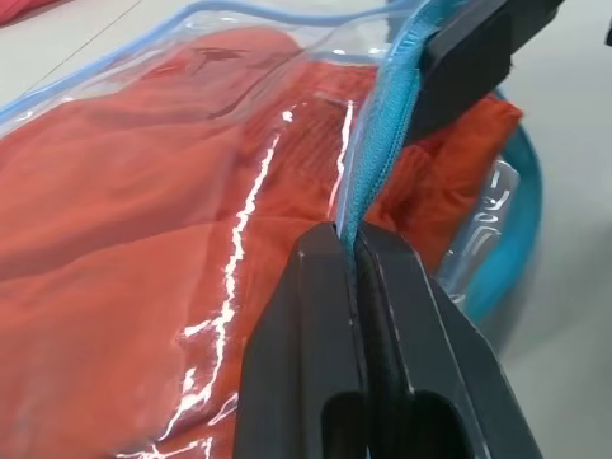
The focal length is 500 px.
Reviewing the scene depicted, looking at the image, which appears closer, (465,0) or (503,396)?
(503,396)

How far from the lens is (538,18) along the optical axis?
0.434ft

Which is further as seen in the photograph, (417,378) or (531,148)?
(531,148)

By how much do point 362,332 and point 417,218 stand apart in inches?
3.48

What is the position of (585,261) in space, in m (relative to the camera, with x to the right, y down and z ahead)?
(0.105, 0.012, 0.190)

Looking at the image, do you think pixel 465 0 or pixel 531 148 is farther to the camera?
pixel 531 148

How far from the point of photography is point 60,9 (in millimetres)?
383

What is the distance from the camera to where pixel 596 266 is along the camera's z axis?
189mm

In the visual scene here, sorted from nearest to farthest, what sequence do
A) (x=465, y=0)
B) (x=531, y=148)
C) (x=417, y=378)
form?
(x=417, y=378) < (x=465, y=0) < (x=531, y=148)

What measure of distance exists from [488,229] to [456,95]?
6.7cm

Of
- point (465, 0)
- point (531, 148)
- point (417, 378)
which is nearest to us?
point (417, 378)

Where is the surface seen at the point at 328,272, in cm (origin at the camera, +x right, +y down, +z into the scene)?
(0.3, 0.6, 7.4)

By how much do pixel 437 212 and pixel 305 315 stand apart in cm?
10.4

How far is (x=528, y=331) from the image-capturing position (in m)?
0.173

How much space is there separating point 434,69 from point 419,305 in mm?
66

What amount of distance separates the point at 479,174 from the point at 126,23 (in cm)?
30.9

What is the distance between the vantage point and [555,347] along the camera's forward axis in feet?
0.558

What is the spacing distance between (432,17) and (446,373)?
100 millimetres

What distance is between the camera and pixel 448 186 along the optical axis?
0.514 feet

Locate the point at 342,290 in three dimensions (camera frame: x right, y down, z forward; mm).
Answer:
(5, 8, 70)

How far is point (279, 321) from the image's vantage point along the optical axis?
2.66 inches

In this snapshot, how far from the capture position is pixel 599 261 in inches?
7.51

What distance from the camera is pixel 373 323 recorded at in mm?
69
